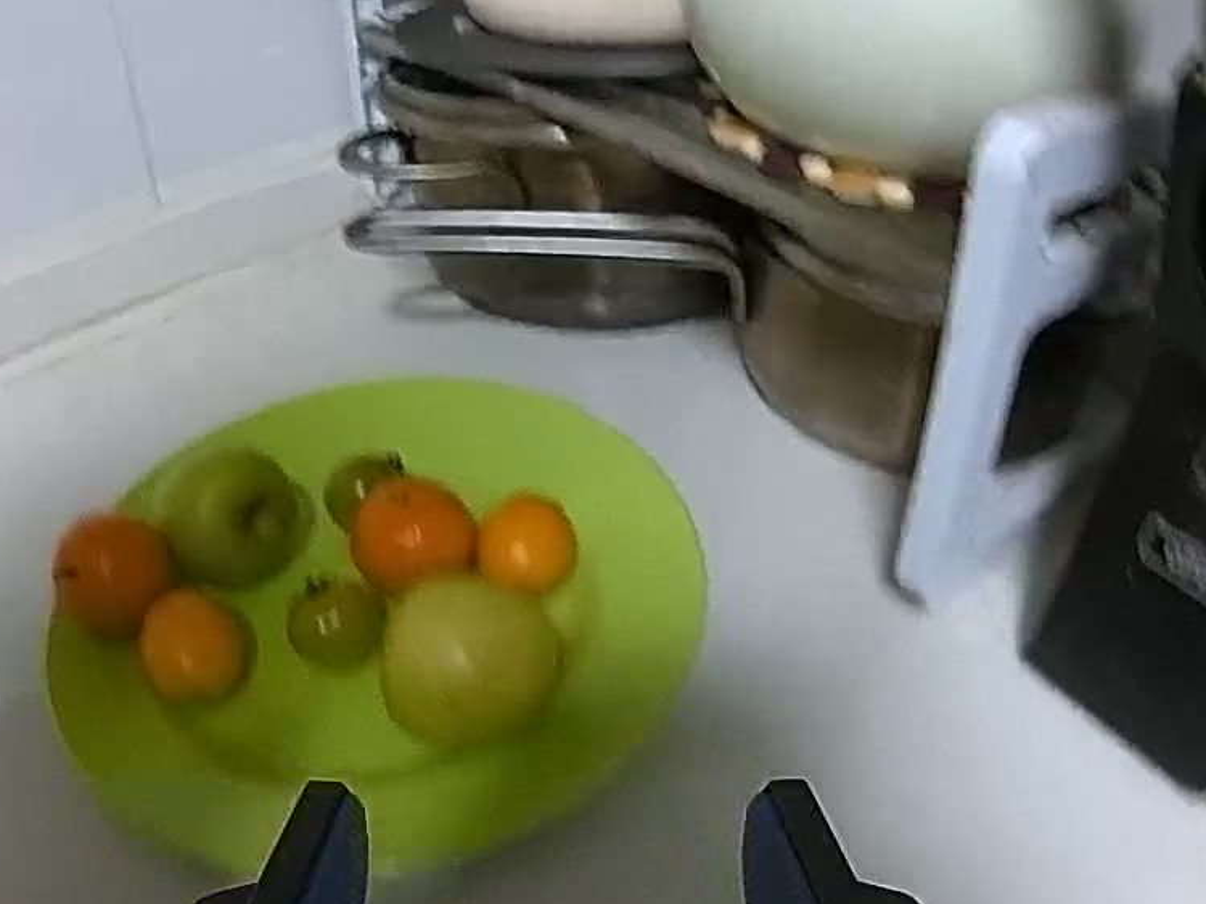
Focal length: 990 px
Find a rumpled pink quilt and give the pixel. I can't see the rumpled pink quilt here.
Give a pixel on a large pale green fruit, and its distance along the optical axis in meters. (470, 661), 0.260 meters
Point to a green apple, then give the depth in meters. (217, 517), 0.314 meters
Where in the image do you see the lime-green plate, and how far from the camera (in meters)? (623, 718), 0.275 meters
